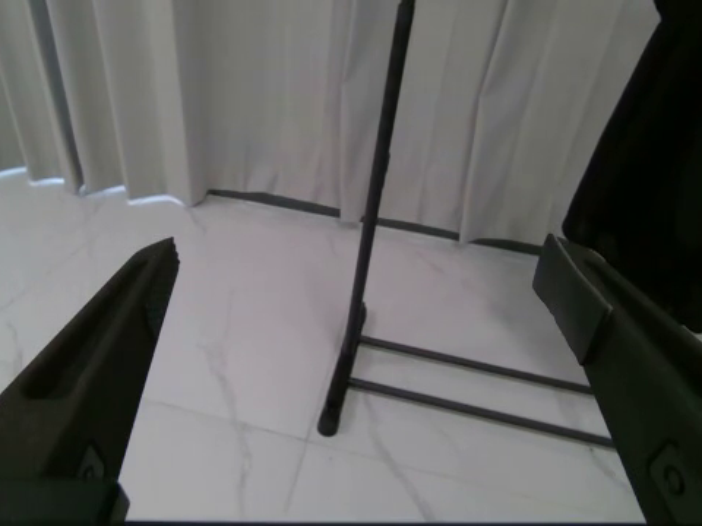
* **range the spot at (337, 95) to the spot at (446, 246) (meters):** 0.6
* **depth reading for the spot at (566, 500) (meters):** 0.9
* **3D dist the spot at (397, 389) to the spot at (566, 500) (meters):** 0.4
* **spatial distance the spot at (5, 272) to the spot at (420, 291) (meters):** 1.2
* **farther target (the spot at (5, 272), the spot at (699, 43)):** spot at (5, 272)
